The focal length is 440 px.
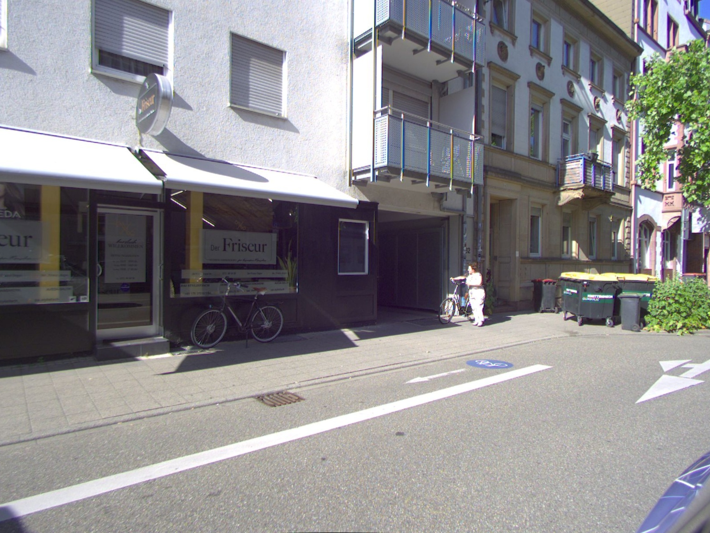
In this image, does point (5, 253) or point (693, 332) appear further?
point (693, 332)

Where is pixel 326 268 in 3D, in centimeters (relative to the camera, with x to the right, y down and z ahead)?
(-62, 3, 945)

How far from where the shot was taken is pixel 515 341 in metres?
9.33

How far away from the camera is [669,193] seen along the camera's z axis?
922 inches

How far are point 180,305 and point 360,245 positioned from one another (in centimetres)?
436

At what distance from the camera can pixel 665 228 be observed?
23461mm

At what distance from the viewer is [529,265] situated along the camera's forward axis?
14.8 metres

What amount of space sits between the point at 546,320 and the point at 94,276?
10928mm

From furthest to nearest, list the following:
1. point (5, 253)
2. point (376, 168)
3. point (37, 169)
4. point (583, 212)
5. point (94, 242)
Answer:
1. point (583, 212)
2. point (376, 168)
3. point (94, 242)
4. point (5, 253)
5. point (37, 169)

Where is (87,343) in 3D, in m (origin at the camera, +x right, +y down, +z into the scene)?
(-4.05, 1.12, 6.51)

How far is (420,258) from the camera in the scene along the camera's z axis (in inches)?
534

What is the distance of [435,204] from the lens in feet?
38.5

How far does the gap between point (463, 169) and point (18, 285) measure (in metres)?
8.81

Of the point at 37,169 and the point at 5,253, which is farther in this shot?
the point at 5,253

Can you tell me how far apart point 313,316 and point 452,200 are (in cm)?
541

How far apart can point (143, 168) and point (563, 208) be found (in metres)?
14.8

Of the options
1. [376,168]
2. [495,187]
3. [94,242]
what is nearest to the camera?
[94,242]

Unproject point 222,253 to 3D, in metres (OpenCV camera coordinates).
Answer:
(-2.40, -0.22, 7.88)

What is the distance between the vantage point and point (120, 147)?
6419mm

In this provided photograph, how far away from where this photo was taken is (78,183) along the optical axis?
4829 millimetres

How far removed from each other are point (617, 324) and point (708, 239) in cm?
2237

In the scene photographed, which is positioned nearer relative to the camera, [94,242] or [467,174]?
[94,242]

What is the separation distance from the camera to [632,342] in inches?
371
